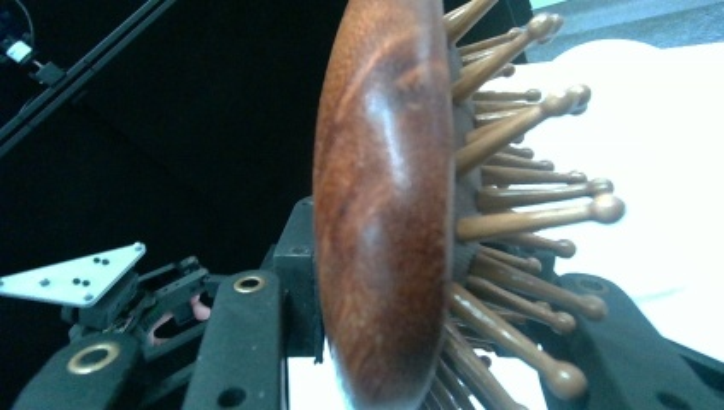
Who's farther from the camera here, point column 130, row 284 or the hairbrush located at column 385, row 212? Point column 130, row 284.
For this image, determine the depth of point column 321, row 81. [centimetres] 126.1 cm.
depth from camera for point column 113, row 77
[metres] 0.920 m.
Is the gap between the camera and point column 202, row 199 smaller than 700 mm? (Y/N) N.
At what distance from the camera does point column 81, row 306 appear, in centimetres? 27.7 cm.
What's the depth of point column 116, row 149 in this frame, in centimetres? 98.5 cm.
